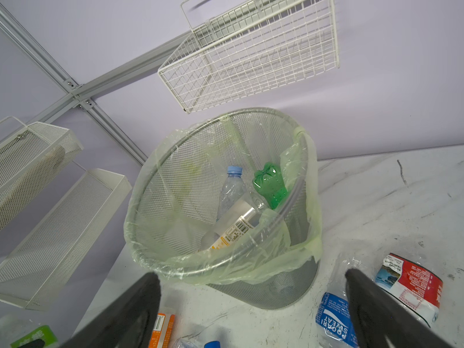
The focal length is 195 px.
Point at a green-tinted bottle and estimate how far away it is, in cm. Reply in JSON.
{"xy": [270, 184], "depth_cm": 37.0}
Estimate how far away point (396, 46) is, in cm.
36.4
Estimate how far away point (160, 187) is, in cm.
33.6
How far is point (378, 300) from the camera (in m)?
0.07
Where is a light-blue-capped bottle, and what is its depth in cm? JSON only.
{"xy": [233, 189], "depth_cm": 43.0}
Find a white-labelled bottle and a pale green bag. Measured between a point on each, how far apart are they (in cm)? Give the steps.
White-labelled bottle: at (235, 225), depth ~ 31.7 cm
Pale green bag: at (276, 264), depth ~ 19.5 cm
Difference in the image plane ~ 5.0 cm
Depth difference = 31.7 - 19.5 = 12.2 cm
Straight-line distance = sqrt(difference in the image plane**2 + depth difference**2) = sqrt(5.0**2 + 12.2**2) = 13.2 cm
